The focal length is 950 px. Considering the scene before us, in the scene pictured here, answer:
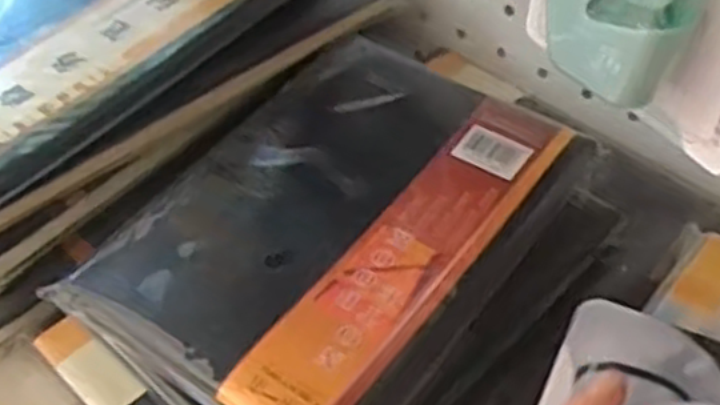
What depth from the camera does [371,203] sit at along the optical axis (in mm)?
384

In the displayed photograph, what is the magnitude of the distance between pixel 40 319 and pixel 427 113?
0.186 m

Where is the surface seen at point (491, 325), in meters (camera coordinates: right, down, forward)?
(0.049, 0.046, 0.362)

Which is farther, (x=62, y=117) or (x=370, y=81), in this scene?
(x=370, y=81)

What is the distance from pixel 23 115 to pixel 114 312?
0.111 meters

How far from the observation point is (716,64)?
26.0 cm

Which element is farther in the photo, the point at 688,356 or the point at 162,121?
the point at 162,121

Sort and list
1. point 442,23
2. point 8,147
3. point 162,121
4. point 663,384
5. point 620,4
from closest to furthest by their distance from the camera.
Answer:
point 620,4, point 663,384, point 8,147, point 162,121, point 442,23

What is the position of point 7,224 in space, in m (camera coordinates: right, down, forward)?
(-0.148, 0.009, 0.392)

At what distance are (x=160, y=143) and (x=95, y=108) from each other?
0.035 metres

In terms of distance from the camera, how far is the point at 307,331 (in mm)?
340

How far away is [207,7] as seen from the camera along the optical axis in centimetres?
45.2

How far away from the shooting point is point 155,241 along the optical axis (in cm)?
37.4

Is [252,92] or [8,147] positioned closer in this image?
[8,147]

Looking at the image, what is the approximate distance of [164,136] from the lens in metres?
0.429

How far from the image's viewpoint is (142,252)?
0.371 meters

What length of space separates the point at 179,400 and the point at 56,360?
0.077 meters

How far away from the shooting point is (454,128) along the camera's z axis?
411mm

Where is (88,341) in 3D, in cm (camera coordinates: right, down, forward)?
(-11.0, 5.6, 38.2)

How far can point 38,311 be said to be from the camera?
393mm

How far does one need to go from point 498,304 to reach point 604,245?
0.065m

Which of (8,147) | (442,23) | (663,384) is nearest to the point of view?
(663,384)

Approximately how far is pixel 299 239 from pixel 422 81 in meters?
0.112
